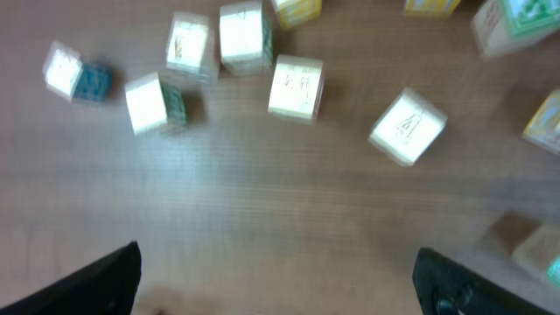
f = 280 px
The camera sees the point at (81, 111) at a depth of 25.7 cm.
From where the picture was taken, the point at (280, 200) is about 21.4 cm away.
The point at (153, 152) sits 23.9 cm from the camera.
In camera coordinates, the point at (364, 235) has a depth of 20.0 cm.
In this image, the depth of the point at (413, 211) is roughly 19.4 cm.
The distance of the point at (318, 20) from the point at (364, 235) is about 16.0 cm.
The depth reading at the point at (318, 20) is 20.9 cm.
